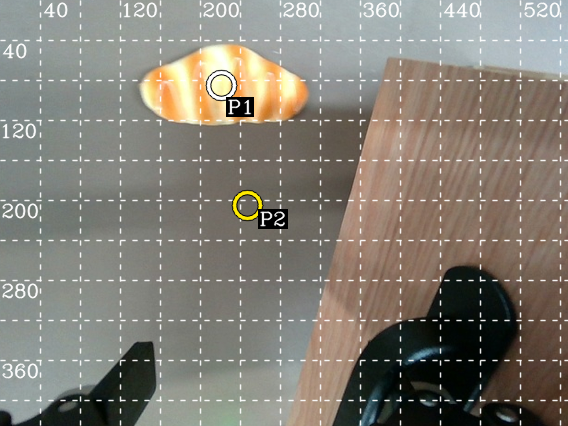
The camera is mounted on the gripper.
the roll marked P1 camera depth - 27 centimetres
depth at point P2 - 37 centimetres
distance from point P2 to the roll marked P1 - 13 centimetres
